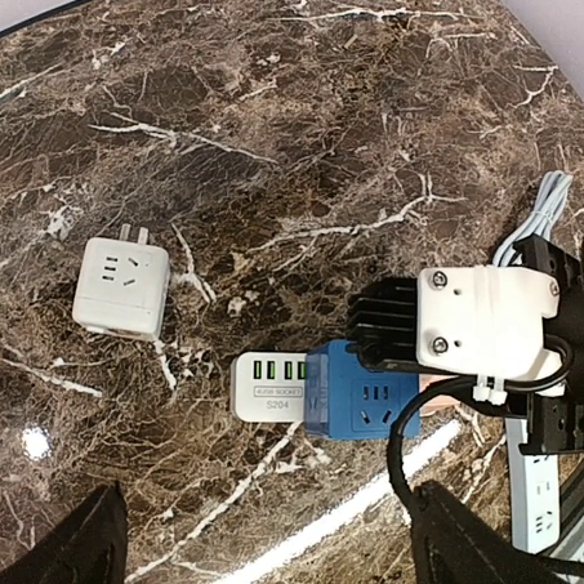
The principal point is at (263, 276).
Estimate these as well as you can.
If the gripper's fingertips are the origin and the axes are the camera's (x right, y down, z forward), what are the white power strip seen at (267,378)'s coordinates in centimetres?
0.0, 1.6, 20.8
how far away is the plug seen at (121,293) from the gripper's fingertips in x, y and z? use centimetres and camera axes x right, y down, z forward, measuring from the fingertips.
-9.2, -4.3, 17.9
